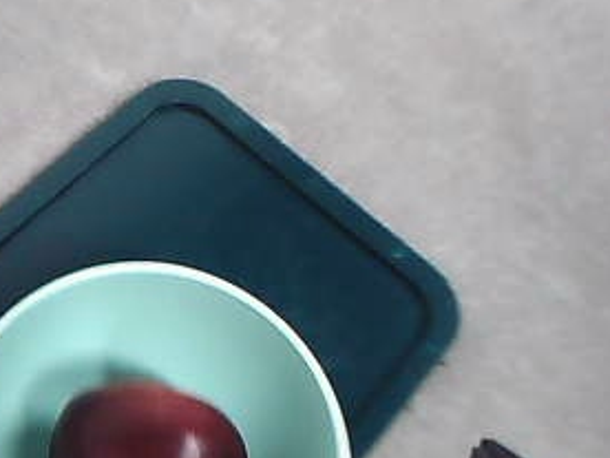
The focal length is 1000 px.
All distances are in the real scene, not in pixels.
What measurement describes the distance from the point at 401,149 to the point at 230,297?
148 millimetres

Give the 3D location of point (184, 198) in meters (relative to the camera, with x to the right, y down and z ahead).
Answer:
(-0.049, -0.013, 0.403)

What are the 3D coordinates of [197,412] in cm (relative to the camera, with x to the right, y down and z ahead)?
(-3.3, 5.7, 30.7)

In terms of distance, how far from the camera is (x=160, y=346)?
34.7 cm

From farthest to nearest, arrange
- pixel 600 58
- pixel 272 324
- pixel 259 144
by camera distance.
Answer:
pixel 600 58 > pixel 259 144 > pixel 272 324

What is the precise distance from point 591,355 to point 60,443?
22.2cm

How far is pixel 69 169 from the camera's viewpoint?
1.294 feet

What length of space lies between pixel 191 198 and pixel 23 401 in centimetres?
11.7

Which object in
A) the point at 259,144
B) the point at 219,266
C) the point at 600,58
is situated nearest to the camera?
the point at 219,266

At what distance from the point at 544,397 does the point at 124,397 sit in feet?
0.589

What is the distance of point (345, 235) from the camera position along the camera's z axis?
414 mm

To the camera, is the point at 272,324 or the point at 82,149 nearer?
the point at 272,324

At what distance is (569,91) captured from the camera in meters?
0.486

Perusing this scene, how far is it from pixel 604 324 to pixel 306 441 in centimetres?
16.3

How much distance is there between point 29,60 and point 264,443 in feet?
0.632

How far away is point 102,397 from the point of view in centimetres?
30.8

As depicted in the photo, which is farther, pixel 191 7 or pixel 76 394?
pixel 191 7

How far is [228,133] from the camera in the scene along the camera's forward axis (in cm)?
42.4

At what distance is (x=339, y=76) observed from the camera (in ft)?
1.495

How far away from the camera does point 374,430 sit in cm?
37.7

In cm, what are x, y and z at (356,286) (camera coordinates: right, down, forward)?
(2.0, 2.3, 40.4)

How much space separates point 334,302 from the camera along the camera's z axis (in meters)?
0.398

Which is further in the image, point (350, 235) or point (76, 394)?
point (350, 235)
